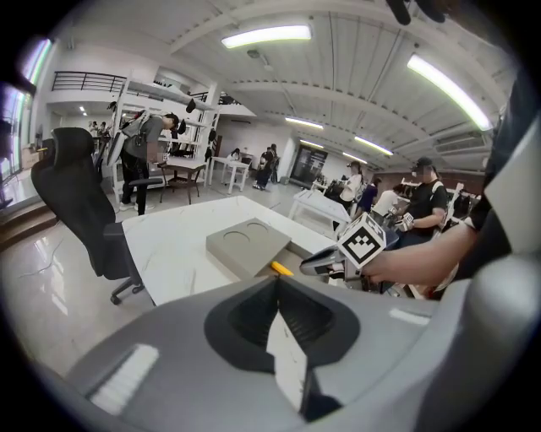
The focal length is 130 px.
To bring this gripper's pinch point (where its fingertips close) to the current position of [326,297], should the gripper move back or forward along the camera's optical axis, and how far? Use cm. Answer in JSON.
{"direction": "back", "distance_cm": 4.5}

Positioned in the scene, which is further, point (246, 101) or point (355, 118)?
point (246, 101)

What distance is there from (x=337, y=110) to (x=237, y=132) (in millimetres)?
4337

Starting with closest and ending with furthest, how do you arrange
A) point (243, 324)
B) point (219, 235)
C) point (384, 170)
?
point (243, 324)
point (219, 235)
point (384, 170)

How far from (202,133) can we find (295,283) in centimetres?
370.4

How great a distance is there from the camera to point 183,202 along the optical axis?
76.51 inches

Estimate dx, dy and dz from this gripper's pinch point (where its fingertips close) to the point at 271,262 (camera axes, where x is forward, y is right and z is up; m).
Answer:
(0.263, -0.010, -0.093)

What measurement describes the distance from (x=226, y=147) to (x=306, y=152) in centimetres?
373.4

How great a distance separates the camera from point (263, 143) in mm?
5059

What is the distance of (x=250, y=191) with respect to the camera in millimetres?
3615

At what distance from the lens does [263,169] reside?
3.884 meters

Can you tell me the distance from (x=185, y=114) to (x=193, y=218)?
16.744 ft

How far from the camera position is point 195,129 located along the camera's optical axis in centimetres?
356.8

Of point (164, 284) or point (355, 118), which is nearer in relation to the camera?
point (164, 284)

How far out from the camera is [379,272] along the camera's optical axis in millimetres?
199

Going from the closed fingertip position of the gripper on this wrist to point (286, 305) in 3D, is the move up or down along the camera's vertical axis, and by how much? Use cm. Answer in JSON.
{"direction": "down", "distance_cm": 2.3}

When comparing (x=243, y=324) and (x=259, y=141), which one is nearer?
(x=243, y=324)

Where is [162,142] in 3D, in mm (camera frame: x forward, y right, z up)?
(1887, -2217, 1474)

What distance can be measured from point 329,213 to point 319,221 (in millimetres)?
325

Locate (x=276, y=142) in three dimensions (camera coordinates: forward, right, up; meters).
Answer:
(4.914, 0.178, 3.058)

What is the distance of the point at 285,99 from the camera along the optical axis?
2.951 metres

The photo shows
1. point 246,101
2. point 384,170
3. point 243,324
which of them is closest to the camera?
point 243,324

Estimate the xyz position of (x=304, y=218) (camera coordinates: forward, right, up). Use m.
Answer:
(1.390, 0.357, -0.045)

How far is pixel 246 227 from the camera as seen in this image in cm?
45.5

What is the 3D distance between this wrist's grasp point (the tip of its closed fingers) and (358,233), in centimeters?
17.2

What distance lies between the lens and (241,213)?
643 mm

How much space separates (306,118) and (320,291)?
17.396 ft
